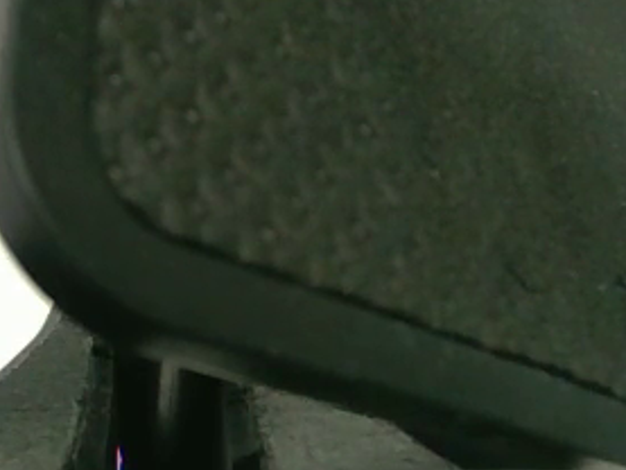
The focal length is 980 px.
Comparing how far the spot at pixel [272, 279] and the spot at pixel [491, 10] are from the camera, the farther is the spot at pixel [491, 10].
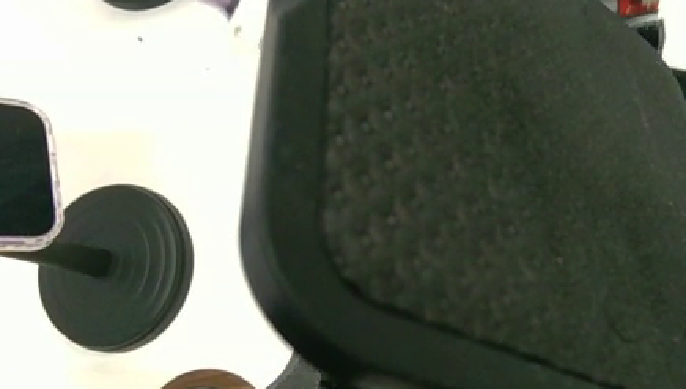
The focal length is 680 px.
Comparing how far the spot at pixel [575, 137] and the spot at pixel [145, 59] are from the camera, the farther is the spot at pixel [145, 59].
